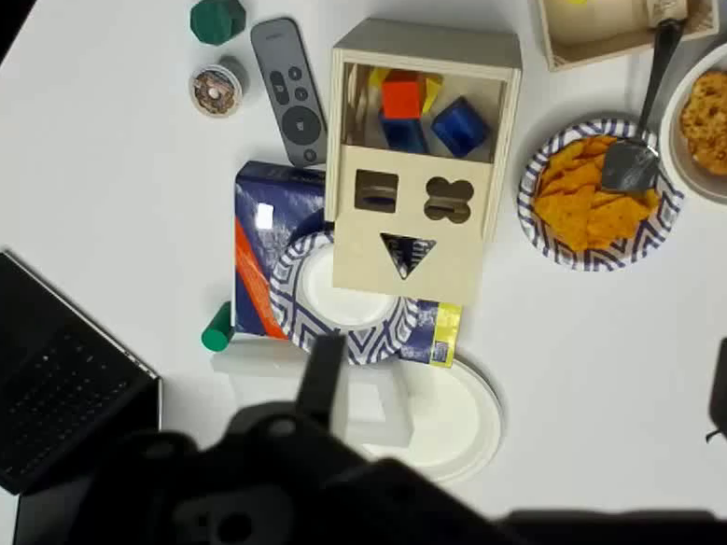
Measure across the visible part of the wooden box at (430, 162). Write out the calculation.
Physical size ≈ 14.1 cm
Endpoints: (328, 151), (506, 171)
Apparent size = √((506 − 328)² + (171 − 151)²) = 179 px
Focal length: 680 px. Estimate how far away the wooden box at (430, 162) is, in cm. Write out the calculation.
Depth = focal length × physical size / apparent size = 680 × 14.1 / 179 = 53.6 cm
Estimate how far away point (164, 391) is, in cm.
88.8
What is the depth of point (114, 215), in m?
0.766
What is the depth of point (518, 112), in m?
0.642
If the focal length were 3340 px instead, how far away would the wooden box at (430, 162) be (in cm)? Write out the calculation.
Depth = focal length × physical size / apparent size = 3340 × 14.1 / 179 = 263.1 cm
